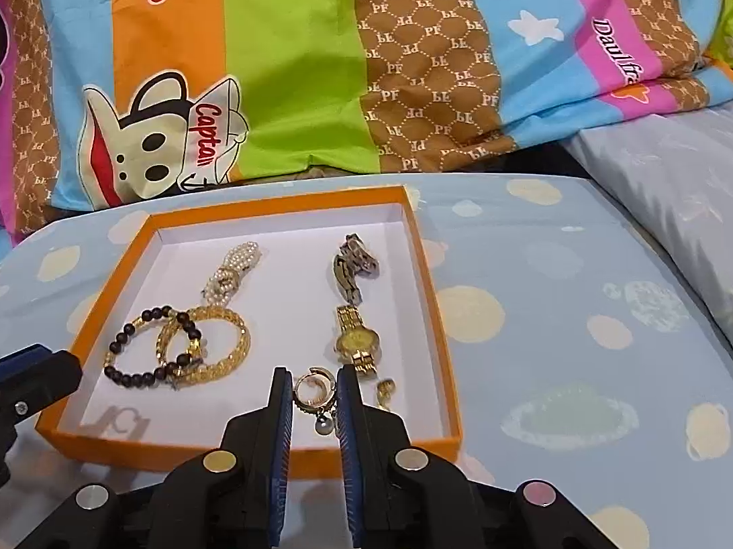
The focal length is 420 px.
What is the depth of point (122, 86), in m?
0.390
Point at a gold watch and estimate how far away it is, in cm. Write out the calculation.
Position in the image: (359, 344)
Endpoints: (336, 340), (379, 341)
Size in the image = √((379 - 336)² + (341 - 340)²) = 43 px
Actual size ≈ 2.3 cm
Distance from the camera = focal length × actual size / size in the image = 420 × 2.3 / 43 = 22.5 cm
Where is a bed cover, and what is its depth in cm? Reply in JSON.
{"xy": [601, 383], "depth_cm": 17.6}
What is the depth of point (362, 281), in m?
0.268
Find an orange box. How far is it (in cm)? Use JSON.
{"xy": [288, 298], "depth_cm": 26.7}
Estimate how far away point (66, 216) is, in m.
0.461
